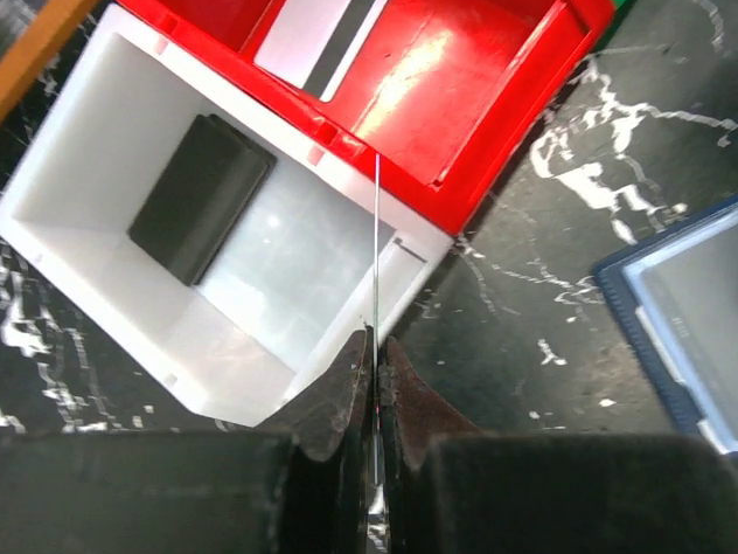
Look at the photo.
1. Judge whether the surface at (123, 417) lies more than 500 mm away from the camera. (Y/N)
N
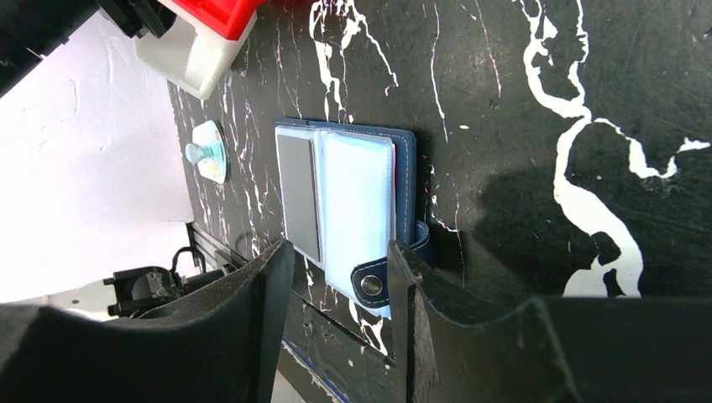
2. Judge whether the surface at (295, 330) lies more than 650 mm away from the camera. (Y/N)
N
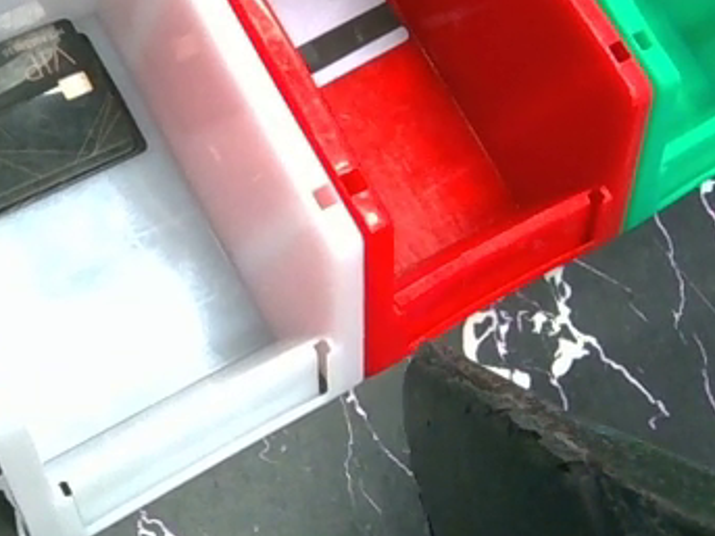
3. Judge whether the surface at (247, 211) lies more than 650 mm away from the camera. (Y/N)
N
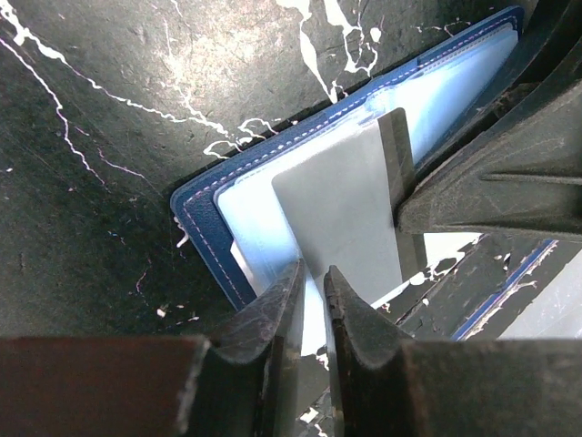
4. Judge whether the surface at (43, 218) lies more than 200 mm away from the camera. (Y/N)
N
